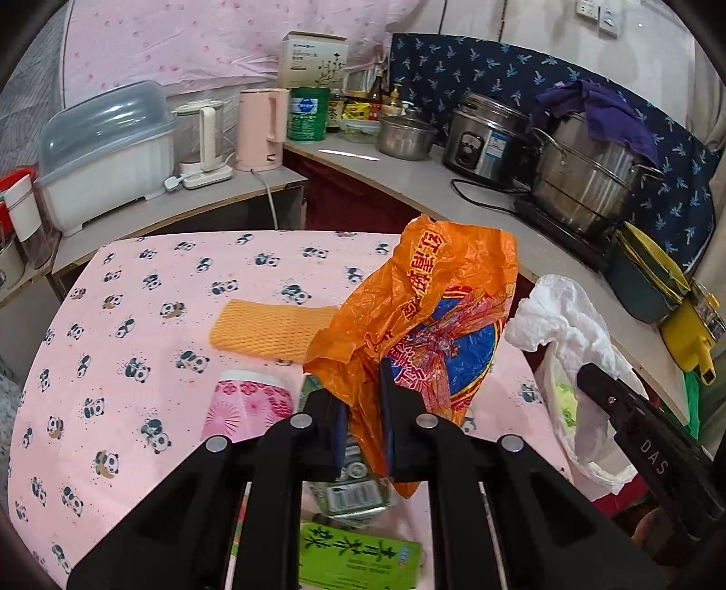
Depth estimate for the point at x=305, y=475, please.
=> 2.6 inches.
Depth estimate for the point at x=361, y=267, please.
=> 15.4 inches.
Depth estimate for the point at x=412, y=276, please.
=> 5.3 inches.
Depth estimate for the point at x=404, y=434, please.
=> 3.0 inches.
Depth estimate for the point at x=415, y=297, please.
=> 5.2 inches.
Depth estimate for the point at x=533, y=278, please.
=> 16.2 inches.
